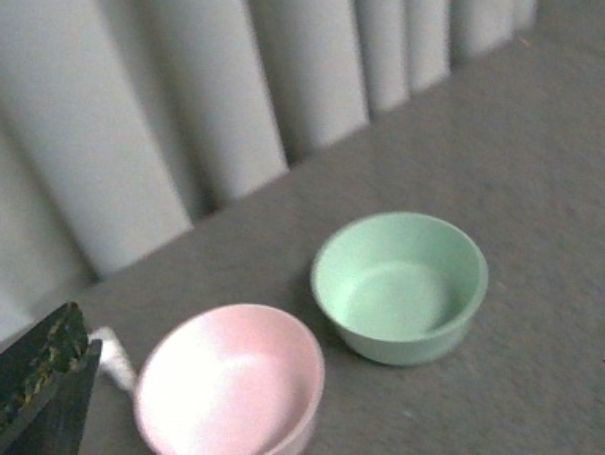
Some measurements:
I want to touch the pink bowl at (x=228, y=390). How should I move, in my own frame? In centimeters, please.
left: 4.6 centimeters, down: 27.8 centimeters and forward: 23.0 centimeters

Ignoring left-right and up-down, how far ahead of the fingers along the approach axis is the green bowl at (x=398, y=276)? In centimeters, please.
roughly 31.6 centimeters

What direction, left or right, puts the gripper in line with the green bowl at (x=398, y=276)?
right

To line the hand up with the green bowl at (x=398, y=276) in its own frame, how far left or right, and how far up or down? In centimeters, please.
right: 8.3 centimeters and down: 24.6 centimeters

